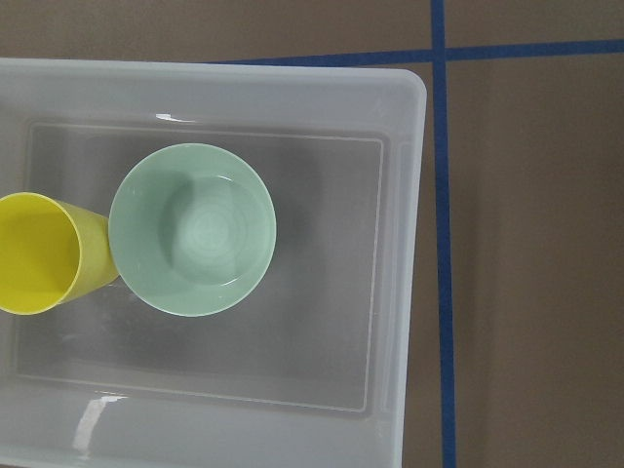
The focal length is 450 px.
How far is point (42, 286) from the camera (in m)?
0.318
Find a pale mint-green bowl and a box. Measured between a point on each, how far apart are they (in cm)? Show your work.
Pale mint-green bowl: pixel (191, 221), depth ≈ 35.7 cm
Box: pixel (287, 379), depth ≈ 34.9 cm
Difference in the image plane ≈ 14.4 cm
Depth difference = 35.7 - 34.9 = 0.8 cm
Straight-line distance = √(difference in the image plane² + depth difference²) = √(14.4² + 0.8²) = 14.4 cm
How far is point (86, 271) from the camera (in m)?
0.292
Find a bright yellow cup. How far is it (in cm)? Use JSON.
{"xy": [55, 253], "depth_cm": 33.6}
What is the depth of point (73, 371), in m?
0.366
